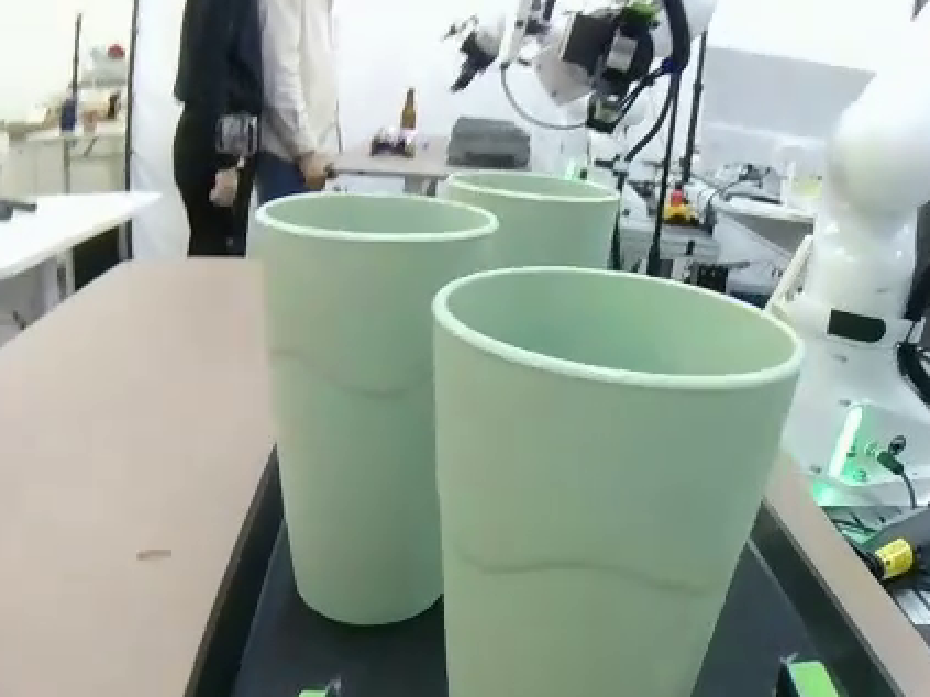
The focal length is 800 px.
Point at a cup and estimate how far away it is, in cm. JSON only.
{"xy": [612, 405], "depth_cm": 14.5}
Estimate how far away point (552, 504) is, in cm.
15.7
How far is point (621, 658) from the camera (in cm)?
17.5
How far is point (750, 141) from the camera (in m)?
2.170
